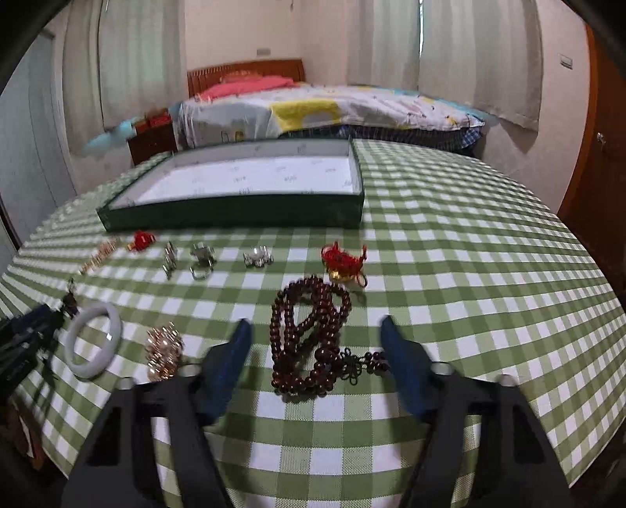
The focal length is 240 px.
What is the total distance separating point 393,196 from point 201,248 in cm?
21.1

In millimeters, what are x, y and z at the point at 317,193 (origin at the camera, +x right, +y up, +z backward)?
(1, 56, -188)

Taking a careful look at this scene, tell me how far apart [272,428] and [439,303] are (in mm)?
131

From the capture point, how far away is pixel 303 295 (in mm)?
156

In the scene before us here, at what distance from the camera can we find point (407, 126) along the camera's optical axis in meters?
0.792

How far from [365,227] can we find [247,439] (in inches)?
7.48

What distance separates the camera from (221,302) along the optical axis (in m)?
0.153

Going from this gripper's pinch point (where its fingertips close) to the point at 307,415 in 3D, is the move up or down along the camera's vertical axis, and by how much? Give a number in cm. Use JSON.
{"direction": "down", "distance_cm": 3.9}

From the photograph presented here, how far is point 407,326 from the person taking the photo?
13.8cm

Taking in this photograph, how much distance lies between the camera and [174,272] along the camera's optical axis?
176 millimetres

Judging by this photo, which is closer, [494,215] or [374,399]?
[374,399]

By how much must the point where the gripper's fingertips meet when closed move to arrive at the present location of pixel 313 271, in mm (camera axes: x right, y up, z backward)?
(-3, 30, -45)

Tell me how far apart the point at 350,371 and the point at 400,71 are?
2.030 metres

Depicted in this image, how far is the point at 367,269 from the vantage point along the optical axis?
17.5 cm

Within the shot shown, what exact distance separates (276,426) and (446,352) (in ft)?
0.341

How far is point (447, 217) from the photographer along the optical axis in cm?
22.9

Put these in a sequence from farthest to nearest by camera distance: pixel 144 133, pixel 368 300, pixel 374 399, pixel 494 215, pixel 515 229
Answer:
pixel 144 133, pixel 494 215, pixel 515 229, pixel 368 300, pixel 374 399

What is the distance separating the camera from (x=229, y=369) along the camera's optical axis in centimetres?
7.8

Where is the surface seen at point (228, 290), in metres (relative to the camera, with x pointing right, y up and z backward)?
(-0.062, -0.020, -0.162)

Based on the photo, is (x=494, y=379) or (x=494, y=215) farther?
(x=494, y=215)

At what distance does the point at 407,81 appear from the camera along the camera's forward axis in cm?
133.3

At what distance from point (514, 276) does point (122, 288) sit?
0.352 metres

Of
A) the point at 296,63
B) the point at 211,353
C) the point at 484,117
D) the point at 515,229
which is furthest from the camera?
the point at 296,63

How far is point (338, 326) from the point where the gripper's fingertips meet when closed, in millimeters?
13

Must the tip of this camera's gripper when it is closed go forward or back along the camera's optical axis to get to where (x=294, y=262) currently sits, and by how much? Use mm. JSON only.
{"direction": "forward", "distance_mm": 52}

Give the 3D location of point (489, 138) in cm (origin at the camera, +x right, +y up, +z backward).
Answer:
(116.0, 82.8, -113.2)

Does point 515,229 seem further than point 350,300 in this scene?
Yes
